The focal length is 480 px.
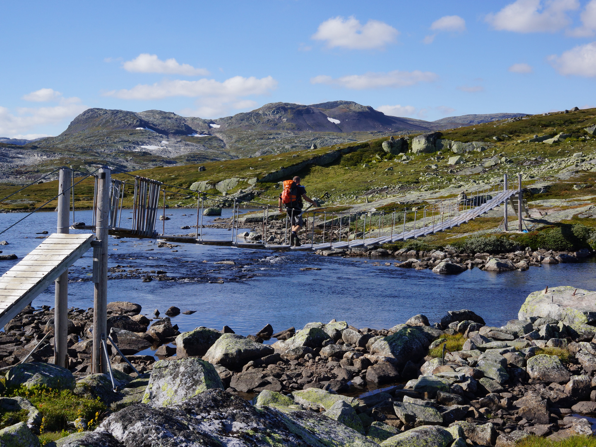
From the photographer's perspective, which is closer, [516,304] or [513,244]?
[516,304]

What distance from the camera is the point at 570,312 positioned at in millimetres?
19078

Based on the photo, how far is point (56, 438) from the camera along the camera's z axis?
8423 mm

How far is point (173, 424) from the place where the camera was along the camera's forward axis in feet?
15.9

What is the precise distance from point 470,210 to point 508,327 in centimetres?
2622

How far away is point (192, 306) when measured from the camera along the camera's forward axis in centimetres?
2645

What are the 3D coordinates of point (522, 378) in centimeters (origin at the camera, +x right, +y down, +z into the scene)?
(664, 458, 1403)

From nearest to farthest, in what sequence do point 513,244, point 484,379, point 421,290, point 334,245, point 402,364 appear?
point 484,379 → point 402,364 → point 334,245 → point 421,290 → point 513,244

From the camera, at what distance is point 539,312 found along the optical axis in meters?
20.4

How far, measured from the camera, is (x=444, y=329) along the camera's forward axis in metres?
20.5

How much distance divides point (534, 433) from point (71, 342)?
1680 centimetres

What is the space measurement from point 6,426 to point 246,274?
27681 millimetres

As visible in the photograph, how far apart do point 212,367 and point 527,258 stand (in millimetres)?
34436

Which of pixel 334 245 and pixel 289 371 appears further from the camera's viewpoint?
pixel 334 245

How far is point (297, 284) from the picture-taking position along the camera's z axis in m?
32.4

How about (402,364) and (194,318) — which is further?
(194,318)

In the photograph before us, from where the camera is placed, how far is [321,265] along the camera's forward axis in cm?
4002

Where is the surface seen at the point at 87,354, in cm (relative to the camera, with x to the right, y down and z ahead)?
(-749, 467, 1732)

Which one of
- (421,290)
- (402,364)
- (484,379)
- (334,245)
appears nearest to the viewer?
(484,379)

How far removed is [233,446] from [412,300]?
2380 centimetres

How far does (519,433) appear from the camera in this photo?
1059 cm

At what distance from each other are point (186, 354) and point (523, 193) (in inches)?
2135

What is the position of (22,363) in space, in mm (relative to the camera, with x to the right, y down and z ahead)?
(-6491, 3310, 11551)
